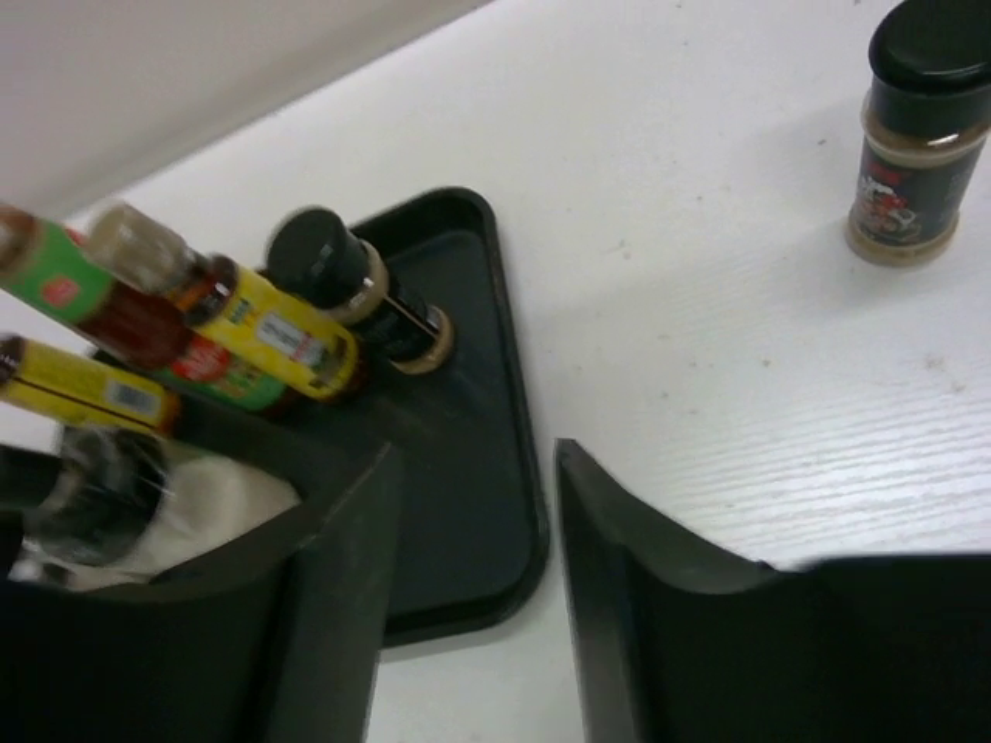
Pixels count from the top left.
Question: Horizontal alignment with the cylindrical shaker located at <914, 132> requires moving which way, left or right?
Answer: Right

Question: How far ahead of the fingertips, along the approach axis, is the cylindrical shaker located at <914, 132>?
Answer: 0.101 metres

